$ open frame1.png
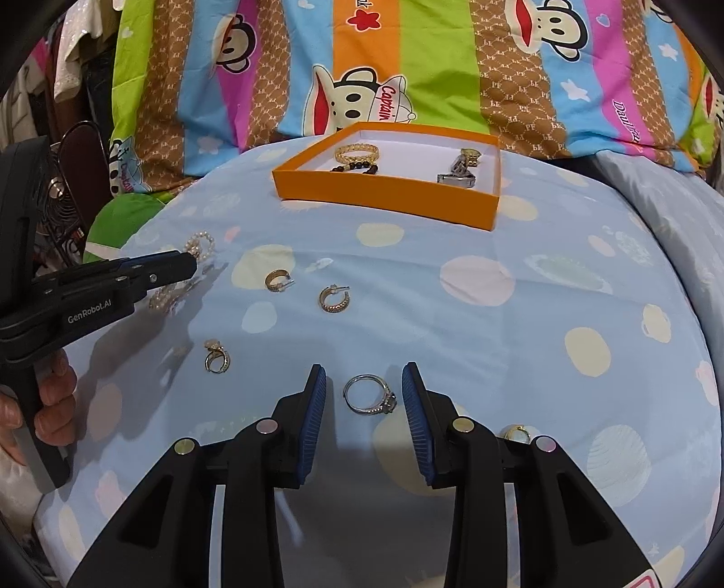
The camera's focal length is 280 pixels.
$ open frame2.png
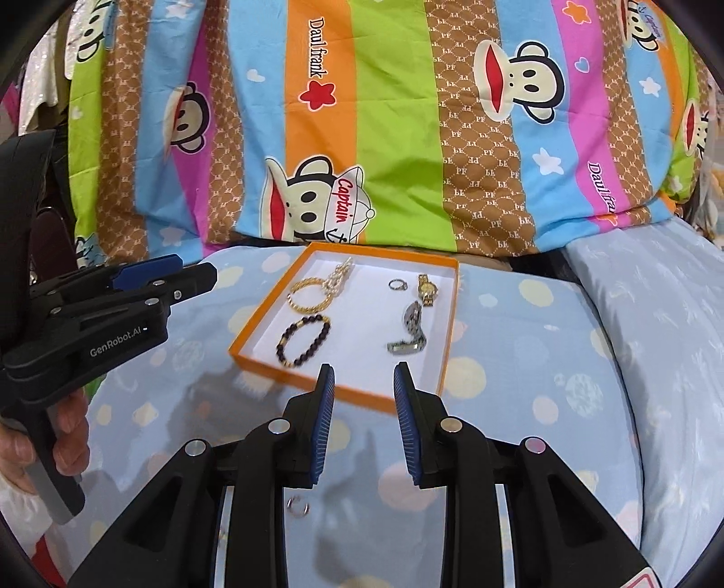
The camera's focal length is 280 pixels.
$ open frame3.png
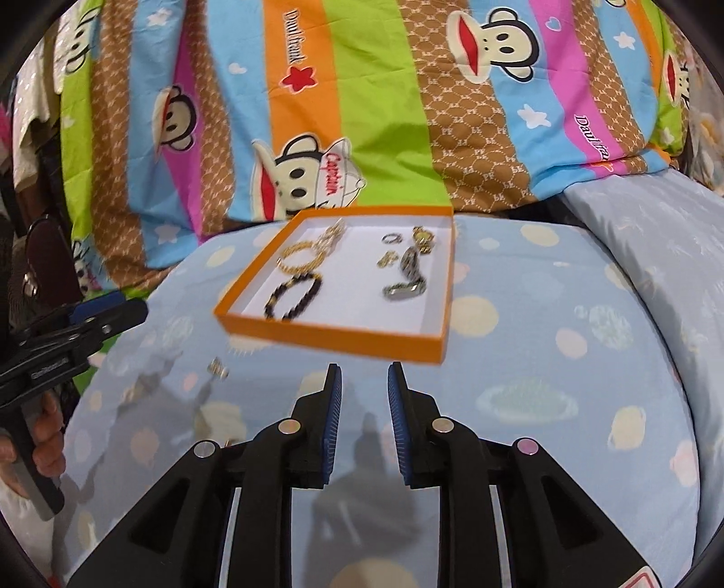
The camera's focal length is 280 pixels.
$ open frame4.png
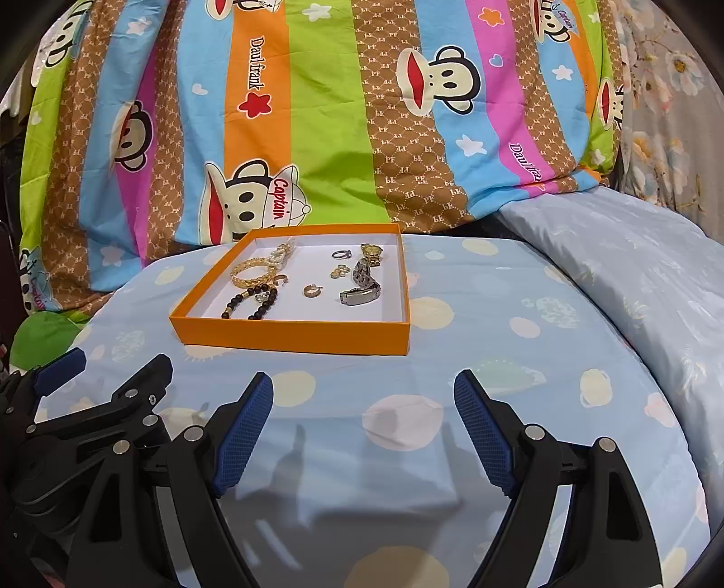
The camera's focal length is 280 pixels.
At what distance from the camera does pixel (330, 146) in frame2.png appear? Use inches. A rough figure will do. 17 in
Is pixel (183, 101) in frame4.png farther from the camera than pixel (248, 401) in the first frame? yes
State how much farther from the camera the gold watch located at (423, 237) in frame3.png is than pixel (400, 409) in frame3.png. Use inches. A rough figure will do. 8 in
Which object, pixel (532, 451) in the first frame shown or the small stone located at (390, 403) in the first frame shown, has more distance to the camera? the small stone located at (390, 403) in the first frame shown
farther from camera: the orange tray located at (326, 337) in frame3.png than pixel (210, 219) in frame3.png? no
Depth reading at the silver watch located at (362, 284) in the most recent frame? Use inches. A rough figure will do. 11 in
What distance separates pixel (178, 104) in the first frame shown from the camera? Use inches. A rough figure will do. 15 in
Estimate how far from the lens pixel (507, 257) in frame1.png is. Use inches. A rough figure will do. 7 in
